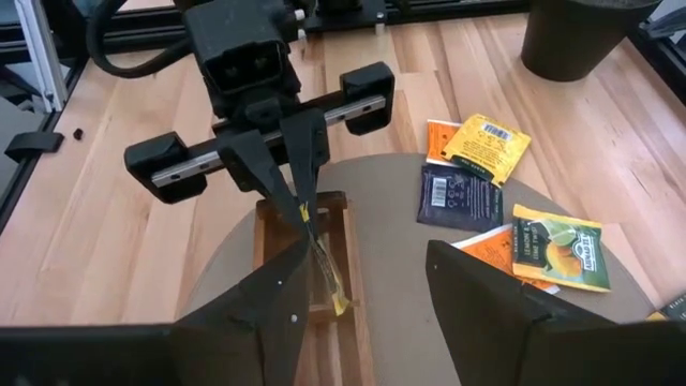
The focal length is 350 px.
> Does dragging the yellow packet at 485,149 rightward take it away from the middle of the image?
yes
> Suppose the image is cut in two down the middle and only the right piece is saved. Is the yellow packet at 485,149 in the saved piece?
yes
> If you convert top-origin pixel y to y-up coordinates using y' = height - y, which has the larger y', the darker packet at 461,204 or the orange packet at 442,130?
the orange packet
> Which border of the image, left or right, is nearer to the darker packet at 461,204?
right
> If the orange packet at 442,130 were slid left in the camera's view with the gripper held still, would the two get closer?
yes
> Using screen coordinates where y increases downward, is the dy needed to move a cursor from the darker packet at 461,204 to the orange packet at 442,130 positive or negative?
negative
